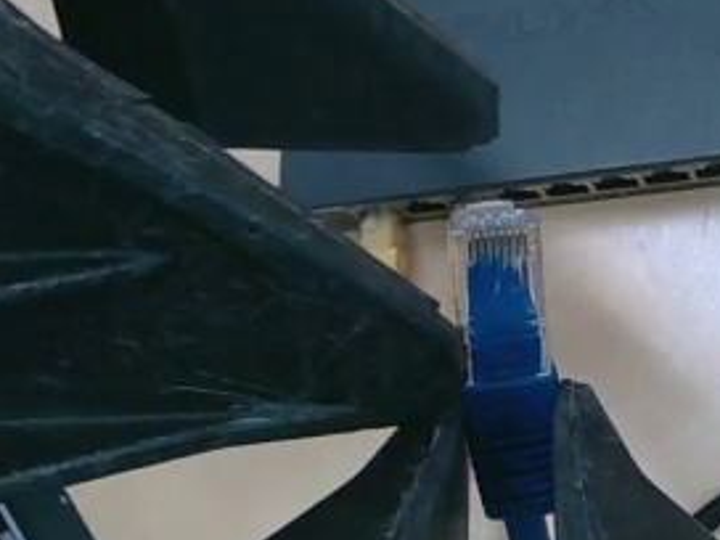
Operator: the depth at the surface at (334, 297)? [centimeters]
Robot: 11.6 centimeters.
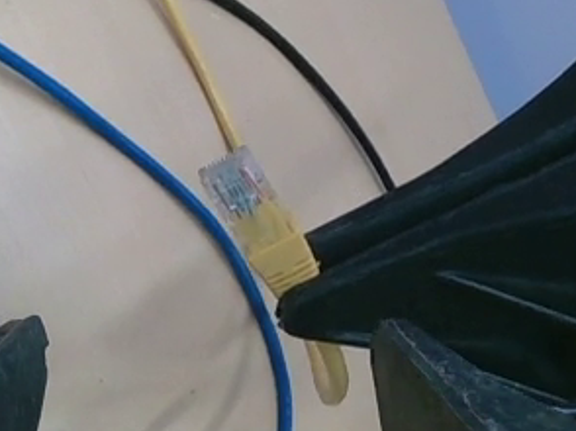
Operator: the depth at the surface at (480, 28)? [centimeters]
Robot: 70.0 centimeters.
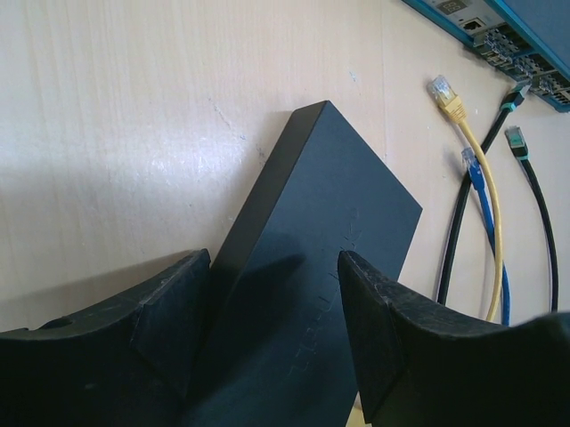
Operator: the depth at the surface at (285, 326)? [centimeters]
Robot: 14.6 centimeters.
